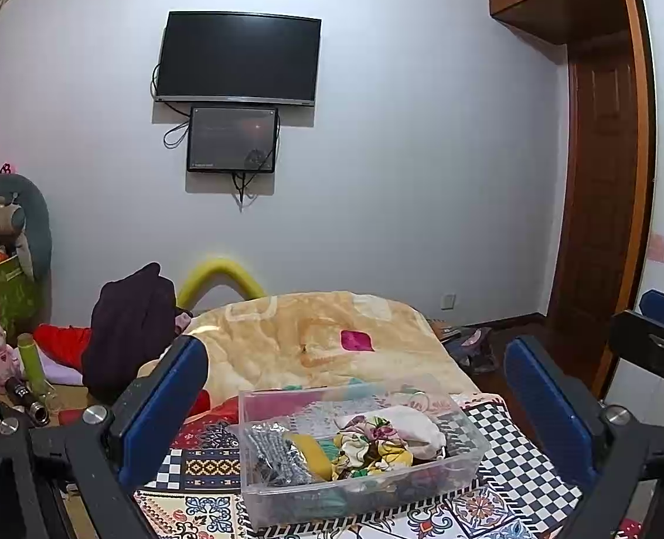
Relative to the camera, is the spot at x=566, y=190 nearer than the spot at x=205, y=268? No.
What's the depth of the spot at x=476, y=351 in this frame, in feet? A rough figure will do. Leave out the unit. 6
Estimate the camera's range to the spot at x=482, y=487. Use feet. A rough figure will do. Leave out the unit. 1
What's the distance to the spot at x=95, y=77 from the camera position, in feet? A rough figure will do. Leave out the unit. 4
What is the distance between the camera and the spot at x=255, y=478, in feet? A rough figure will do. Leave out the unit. 1
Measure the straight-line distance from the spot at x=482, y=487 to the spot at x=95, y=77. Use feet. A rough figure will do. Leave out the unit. 6
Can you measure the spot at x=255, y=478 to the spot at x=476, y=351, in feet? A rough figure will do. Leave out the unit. 5
